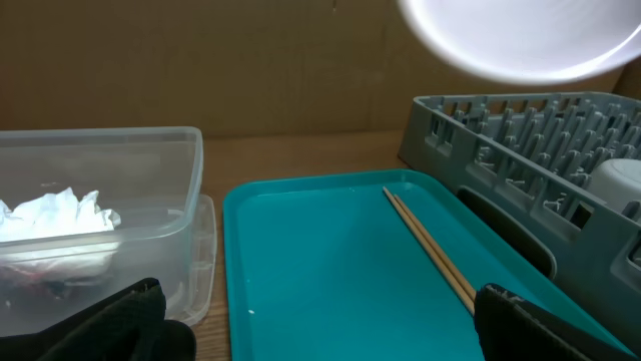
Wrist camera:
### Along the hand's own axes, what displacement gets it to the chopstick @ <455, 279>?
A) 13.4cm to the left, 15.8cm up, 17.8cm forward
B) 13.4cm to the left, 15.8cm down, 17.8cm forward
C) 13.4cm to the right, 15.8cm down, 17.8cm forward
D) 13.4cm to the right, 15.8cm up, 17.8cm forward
C

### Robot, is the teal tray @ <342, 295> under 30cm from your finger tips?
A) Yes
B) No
A

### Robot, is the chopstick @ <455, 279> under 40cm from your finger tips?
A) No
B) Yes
B

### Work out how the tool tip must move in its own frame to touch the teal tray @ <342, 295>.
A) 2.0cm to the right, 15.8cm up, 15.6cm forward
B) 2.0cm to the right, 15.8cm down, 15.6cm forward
B

